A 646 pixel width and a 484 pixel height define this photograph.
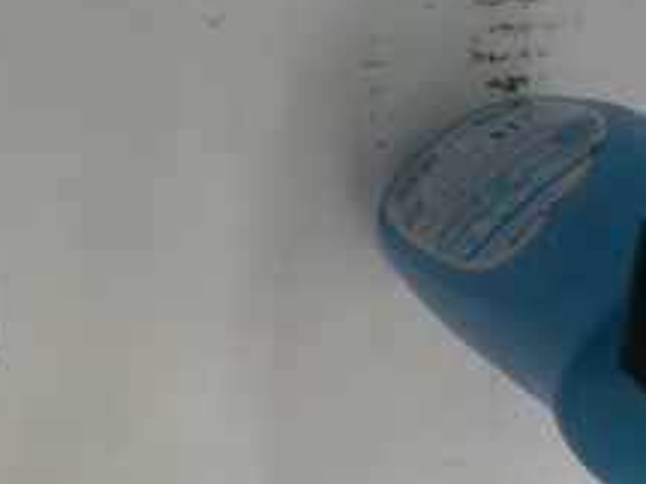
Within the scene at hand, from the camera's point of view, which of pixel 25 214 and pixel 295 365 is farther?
pixel 295 365

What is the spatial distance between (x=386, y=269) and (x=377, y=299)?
0.54 inches

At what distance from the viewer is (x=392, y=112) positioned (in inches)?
10.42

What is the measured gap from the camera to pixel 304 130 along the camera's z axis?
0.858ft

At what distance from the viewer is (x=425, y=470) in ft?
1.002

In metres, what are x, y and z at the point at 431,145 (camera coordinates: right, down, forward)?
(0.041, -0.038, 0.259)

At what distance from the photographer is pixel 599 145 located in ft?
0.582

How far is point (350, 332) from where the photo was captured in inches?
11.22

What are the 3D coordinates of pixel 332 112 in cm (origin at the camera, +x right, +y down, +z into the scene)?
(0.3, -5.2, 26.1)

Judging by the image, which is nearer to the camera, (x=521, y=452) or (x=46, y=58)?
(x=46, y=58)

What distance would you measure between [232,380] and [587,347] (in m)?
0.174

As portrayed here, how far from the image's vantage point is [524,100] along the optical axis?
252mm

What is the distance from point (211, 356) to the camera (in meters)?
0.279

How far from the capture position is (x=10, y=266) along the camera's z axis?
258mm

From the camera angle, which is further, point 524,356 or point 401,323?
point 401,323

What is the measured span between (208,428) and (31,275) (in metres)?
0.101

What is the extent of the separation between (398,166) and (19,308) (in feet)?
0.552
